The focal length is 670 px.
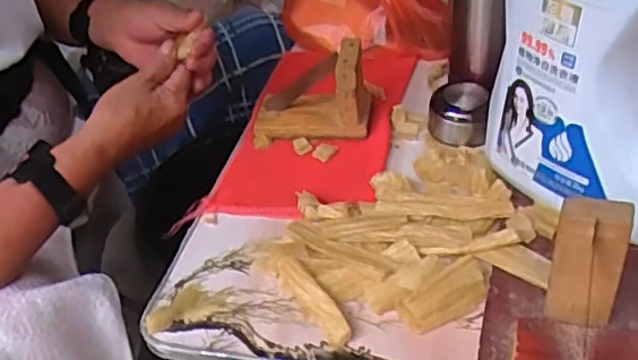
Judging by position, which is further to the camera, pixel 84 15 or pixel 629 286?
pixel 84 15

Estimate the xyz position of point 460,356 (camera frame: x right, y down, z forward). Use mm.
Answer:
(96, 119, 449)

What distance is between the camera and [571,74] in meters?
0.44

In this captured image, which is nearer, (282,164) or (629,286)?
(629,286)

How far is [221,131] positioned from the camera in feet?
3.02

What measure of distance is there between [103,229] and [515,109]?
1.958 ft

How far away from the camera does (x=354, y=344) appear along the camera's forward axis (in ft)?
1.52

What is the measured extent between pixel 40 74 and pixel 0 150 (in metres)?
0.11

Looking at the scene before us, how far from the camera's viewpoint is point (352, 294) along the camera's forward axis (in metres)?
0.49

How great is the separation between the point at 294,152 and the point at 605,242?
0.32 metres

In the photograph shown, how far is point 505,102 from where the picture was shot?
51.1 cm

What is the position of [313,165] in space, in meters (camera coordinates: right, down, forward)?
(-0.005, -0.013, 0.614)

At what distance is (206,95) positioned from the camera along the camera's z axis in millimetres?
896

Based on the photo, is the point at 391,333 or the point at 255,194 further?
the point at 255,194

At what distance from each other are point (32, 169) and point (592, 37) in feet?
1.46

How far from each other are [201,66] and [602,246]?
406 mm

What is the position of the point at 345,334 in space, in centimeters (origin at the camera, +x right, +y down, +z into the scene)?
(1.8, 10.6, 45.8)

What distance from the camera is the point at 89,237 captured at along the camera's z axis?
34.27 inches

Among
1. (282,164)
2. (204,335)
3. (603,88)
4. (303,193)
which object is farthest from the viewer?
(282,164)

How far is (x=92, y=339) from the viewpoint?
0.55 m

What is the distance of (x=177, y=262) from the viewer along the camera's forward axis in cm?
55.4

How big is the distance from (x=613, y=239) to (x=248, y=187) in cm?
32.2

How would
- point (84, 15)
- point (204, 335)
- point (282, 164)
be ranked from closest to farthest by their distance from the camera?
1. point (204, 335)
2. point (282, 164)
3. point (84, 15)
